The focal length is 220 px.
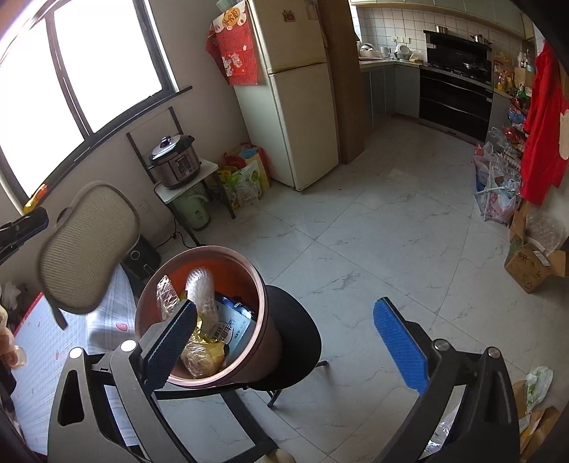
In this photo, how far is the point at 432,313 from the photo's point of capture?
817 mm

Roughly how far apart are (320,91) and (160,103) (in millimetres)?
1054

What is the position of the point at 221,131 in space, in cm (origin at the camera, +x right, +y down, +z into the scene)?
(-47.1, -80.8, 149.4)

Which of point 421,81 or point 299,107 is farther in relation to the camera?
point 421,81

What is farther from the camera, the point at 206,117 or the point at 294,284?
the point at 206,117

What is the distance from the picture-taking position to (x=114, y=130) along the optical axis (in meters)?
0.947

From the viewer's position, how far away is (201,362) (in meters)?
0.283

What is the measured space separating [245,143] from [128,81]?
1.090 metres

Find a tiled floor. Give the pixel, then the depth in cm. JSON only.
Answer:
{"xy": [391, 232], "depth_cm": 117.8}

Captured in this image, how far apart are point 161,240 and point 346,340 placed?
146.3 cm

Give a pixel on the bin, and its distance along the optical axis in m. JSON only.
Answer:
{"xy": [263, 295], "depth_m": 0.313}

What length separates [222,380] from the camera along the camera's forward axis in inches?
9.43

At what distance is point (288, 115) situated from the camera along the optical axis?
44.61 inches

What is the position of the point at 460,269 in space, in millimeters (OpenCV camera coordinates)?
(976, 179, 906)

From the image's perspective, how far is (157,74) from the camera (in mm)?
1045

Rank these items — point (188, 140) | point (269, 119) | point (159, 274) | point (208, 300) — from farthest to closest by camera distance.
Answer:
point (269, 119) → point (188, 140) → point (159, 274) → point (208, 300)

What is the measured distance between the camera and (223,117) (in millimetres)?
1446

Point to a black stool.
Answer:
(302, 331)

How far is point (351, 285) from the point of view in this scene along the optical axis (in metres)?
1.024

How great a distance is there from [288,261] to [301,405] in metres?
0.749
